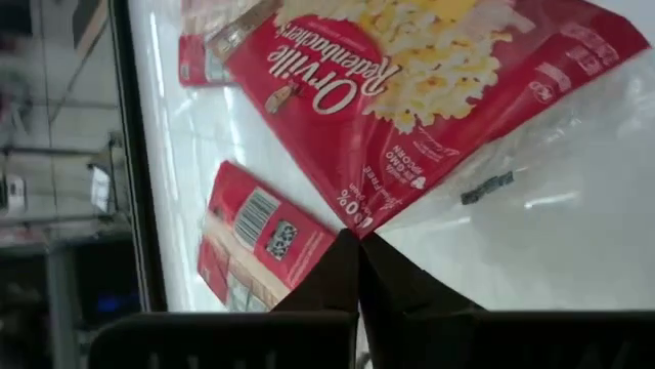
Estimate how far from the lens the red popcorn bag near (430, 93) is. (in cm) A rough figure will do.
Approximately 11 centimeters.
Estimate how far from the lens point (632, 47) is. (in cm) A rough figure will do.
Approximately 9 centimeters.
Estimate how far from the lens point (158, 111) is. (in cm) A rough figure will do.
Approximately 35 centimeters.
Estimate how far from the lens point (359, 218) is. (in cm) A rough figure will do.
Approximately 10 centimeters.
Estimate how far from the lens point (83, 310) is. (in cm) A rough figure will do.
Approximately 190 centimeters.
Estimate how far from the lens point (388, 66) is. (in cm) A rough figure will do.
Approximately 12 centimeters.
